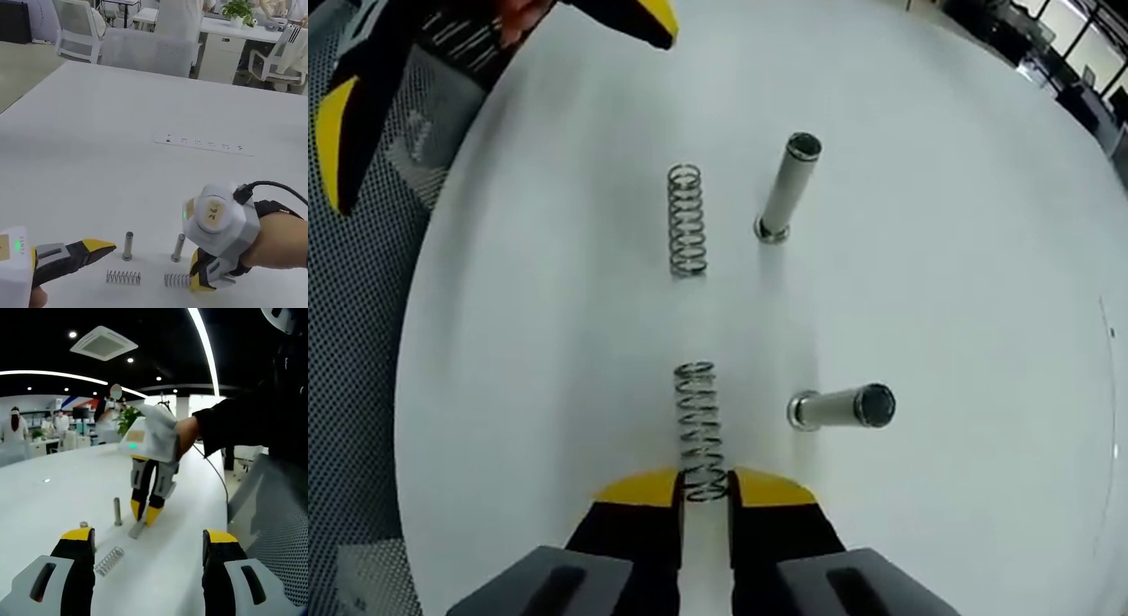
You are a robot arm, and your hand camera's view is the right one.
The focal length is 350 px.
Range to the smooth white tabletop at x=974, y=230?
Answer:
Looks like 0.178 m.
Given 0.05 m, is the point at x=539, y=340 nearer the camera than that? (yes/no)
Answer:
No
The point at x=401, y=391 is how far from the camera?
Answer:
I'd estimate 0.117 m.
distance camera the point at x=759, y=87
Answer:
0.197 m, roughly.
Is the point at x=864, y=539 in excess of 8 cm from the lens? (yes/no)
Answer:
Yes
